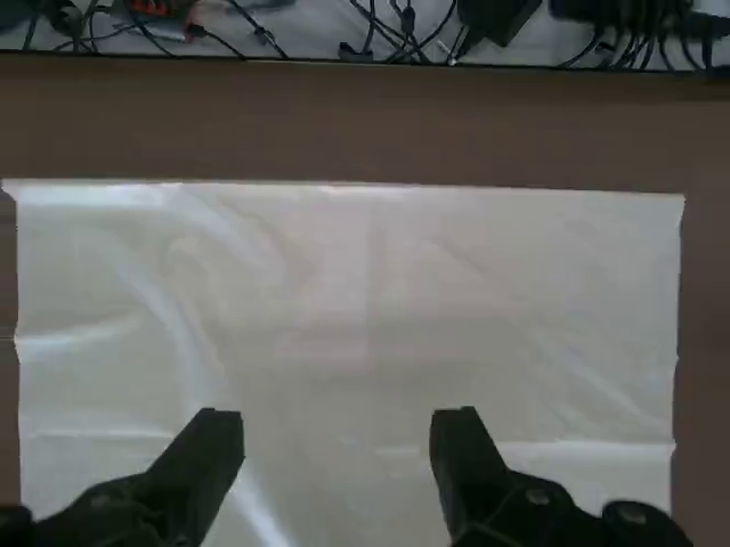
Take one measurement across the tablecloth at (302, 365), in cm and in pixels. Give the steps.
Real span ≈ 90.6 cm
Endpoints: (21, 362), (673, 369)
Span in the image = √((673 - 21)² + (369 - 362)²) = 652 px
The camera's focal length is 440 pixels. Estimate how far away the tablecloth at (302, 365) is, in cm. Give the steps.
Distance = focal length × real span / span in the image = 440 × 90.6 / 652 = 61.1 cm
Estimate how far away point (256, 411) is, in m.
0.59
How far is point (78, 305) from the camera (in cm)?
57.6
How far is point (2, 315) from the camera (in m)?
0.57
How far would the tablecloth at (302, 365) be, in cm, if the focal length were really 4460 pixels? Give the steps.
Distance = focal length × real span / span in the image = 4460 × 90.6 / 652 = 619.7 cm
